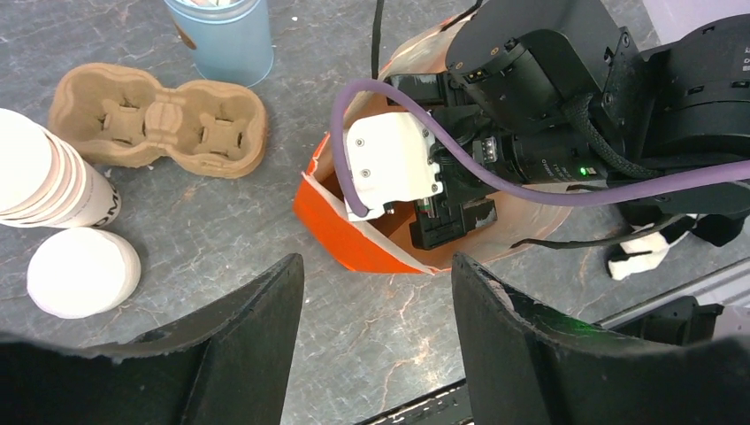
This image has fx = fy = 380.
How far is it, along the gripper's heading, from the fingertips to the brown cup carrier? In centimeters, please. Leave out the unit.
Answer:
29.0
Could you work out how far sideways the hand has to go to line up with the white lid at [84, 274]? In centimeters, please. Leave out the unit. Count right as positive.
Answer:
-30.6
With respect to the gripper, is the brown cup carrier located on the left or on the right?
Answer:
left
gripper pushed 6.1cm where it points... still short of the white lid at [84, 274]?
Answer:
Yep
